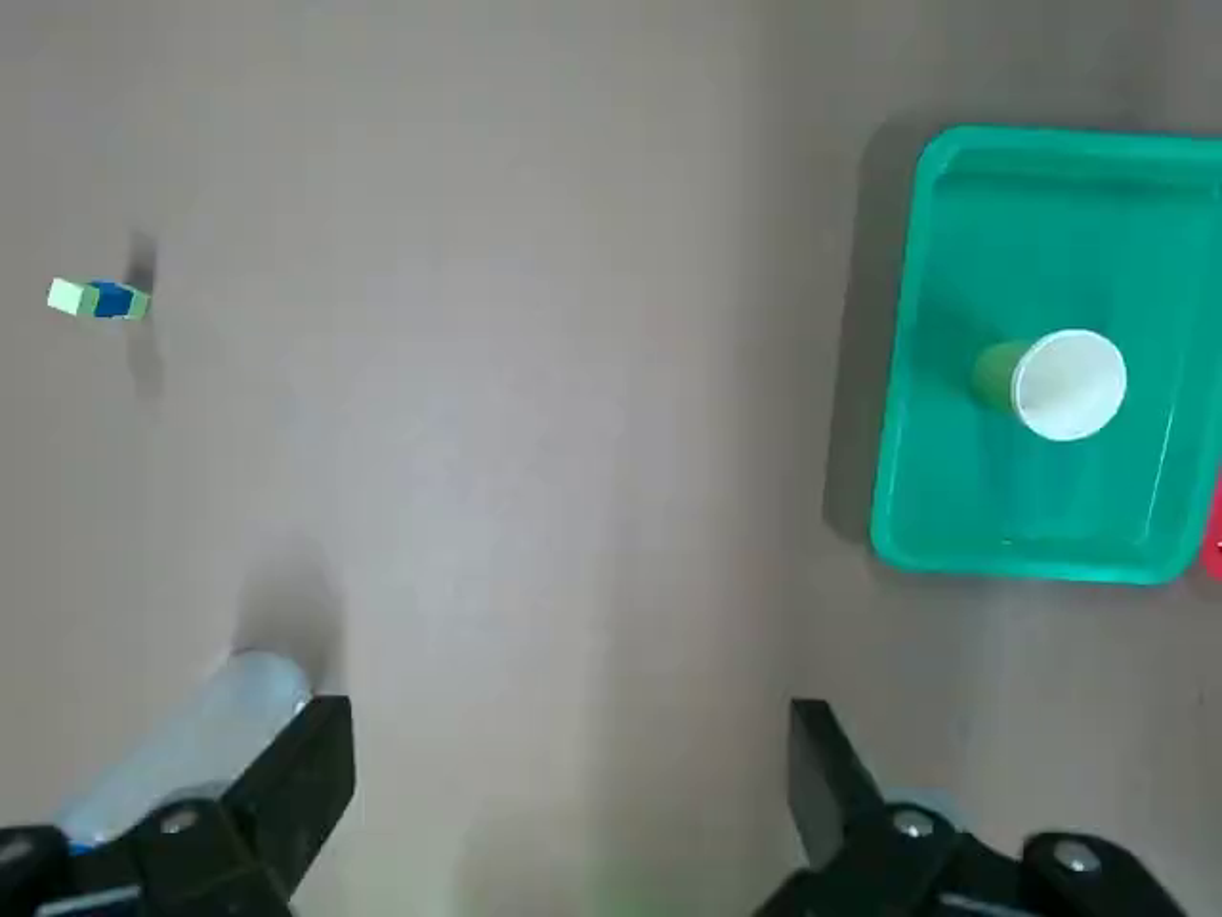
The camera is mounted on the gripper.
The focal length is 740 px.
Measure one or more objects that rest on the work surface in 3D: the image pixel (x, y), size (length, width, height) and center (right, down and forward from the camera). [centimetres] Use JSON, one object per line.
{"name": "blue and green block", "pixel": [102, 298], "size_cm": [2.5, 2.2, 7.8], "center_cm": [-37.7, -11.8, 55.0]}

